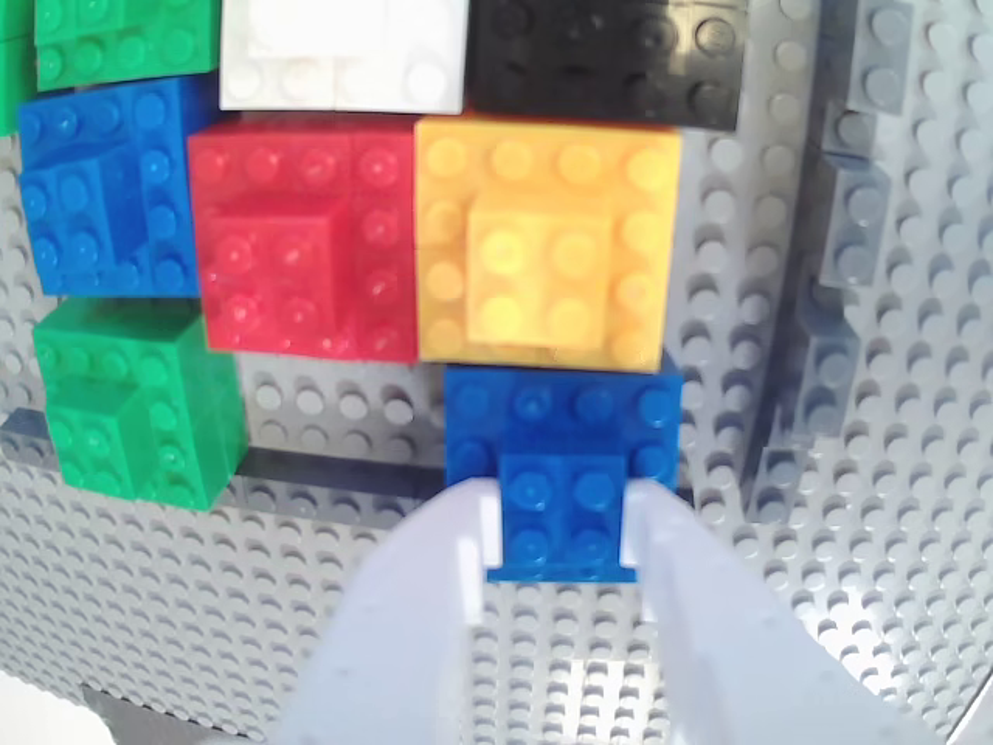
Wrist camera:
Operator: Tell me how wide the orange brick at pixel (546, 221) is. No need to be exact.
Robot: 3 cm
